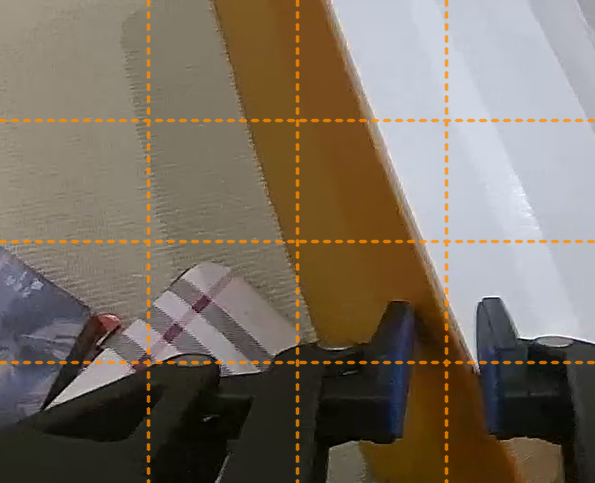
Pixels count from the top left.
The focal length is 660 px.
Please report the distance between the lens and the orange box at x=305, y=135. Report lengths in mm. approx. 206mm
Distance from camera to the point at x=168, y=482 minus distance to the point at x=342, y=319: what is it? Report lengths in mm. approx. -136mm
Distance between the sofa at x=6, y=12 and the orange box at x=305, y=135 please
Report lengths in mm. approx. 184mm
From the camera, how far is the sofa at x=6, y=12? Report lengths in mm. approx. 285mm
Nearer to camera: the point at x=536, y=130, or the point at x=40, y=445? the point at x=40, y=445
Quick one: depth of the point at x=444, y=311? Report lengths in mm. approx. 141mm
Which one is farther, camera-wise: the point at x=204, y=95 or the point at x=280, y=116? the point at x=204, y=95
